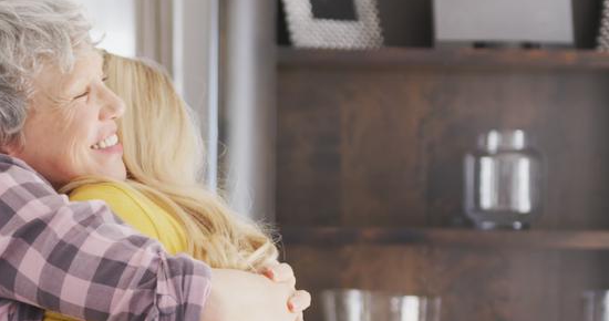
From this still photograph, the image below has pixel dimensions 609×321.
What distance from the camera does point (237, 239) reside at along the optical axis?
3.87 ft

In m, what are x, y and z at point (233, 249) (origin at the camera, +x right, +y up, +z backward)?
(-0.07, -0.09, -1.15)

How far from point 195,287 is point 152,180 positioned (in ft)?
0.76

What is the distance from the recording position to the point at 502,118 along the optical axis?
2.45m

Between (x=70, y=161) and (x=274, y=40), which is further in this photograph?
(x=274, y=40)

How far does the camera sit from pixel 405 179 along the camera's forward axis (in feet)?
7.91

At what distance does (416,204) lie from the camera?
2411 millimetres

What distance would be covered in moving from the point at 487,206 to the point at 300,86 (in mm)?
458

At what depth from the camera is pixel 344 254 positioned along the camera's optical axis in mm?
2379

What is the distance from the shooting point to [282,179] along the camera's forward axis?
2.38 m

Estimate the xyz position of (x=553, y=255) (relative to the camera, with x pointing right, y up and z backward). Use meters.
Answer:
(0.52, -0.20, -2.46)

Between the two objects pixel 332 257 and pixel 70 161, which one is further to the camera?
pixel 332 257

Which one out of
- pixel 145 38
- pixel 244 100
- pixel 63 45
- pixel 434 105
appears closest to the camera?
pixel 63 45

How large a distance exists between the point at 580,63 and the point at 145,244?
4.47 feet

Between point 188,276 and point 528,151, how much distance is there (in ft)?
4.49

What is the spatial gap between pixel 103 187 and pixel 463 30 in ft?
4.24

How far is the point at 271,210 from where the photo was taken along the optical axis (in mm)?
2086

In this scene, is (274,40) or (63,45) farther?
(274,40)

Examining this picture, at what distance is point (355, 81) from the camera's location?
7.90 ft

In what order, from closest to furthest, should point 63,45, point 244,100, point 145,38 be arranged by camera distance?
point 63,45, point 244,100, point 145,38

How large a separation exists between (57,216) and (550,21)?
151 cm

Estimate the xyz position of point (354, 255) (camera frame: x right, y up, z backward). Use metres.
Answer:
(0.10, -0.19, -2.39)

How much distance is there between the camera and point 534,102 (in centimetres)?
246
